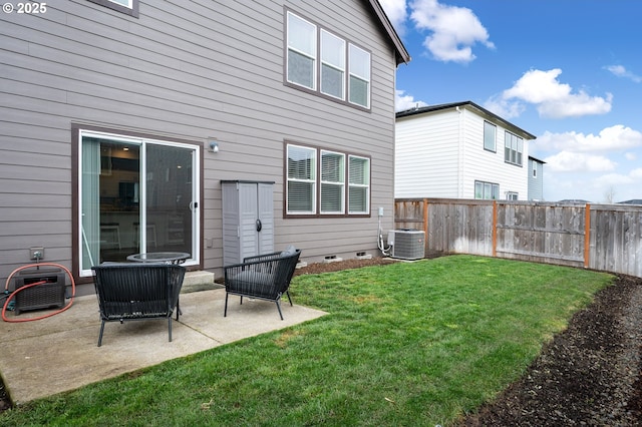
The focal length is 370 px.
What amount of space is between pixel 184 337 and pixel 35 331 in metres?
1.52

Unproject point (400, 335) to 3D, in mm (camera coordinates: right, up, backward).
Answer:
(823, -1257, -3855)

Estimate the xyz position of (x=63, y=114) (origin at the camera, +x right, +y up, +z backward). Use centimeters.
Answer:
(-334, 128, -486)

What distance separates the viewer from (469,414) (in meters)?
2.53

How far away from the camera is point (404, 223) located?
12305 millimetres

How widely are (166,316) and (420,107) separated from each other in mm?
15551

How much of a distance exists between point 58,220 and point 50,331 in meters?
1.67

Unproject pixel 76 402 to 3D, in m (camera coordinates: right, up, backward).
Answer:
(-1.57, -1.22, -2.41)

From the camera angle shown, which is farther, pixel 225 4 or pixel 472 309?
pixel 225 4

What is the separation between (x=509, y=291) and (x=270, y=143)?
5100mm

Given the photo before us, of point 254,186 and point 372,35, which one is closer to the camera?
point 254,186

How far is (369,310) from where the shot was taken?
4.78 metres

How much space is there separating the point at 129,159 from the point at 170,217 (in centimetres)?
105

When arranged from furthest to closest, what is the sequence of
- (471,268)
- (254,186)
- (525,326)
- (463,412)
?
(471,268), (254,186), (525,326), (463,412)

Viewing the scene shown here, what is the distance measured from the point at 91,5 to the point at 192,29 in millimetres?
1496

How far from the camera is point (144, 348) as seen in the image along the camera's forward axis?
3352 mm

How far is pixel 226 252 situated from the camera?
6523mm

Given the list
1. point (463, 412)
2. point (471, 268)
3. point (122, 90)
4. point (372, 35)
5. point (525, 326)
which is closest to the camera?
point (463, 412)

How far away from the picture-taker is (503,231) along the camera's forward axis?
10.5 meters

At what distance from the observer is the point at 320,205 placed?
8.65m

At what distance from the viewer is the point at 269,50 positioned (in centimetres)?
744

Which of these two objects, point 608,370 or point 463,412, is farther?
point 608,370

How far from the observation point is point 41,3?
15.4 feet
